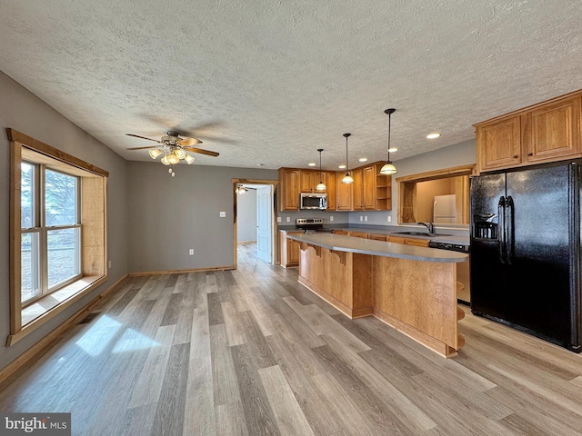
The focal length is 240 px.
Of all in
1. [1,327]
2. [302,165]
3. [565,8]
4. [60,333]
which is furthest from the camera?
[302,165]

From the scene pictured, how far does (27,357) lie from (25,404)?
71 centimetres

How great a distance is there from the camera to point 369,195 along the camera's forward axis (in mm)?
5375

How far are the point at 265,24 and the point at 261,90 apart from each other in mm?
741

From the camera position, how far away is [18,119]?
197 cm

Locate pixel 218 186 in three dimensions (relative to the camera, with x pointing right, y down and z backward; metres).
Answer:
(-1.65, -0.71, -5.38)

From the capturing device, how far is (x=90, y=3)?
1.22m

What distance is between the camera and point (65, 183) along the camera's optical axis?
3.12m

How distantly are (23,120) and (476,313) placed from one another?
5.06 metres

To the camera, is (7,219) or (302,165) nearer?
(7,219)

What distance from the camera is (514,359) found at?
201 cm

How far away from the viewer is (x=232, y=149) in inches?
157

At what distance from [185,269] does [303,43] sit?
4906 millimetres

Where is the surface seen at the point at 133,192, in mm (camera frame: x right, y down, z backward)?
(-3218, -529, -4812)

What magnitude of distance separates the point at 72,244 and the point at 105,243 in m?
0.40

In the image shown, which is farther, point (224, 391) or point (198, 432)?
point (224, 391)

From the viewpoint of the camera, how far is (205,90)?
6.89ft

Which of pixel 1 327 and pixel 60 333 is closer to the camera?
pixel 1 327

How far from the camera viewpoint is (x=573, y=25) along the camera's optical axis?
1.39 metres

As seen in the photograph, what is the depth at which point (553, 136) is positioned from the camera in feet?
7.56

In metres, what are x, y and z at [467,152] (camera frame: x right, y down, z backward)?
(2.74, -1.02, -3.65)

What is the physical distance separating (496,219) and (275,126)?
2.79 metres

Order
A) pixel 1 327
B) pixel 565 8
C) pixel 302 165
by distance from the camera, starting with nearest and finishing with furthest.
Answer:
pixel 565 8
pixel 1 327
pixel 302 165
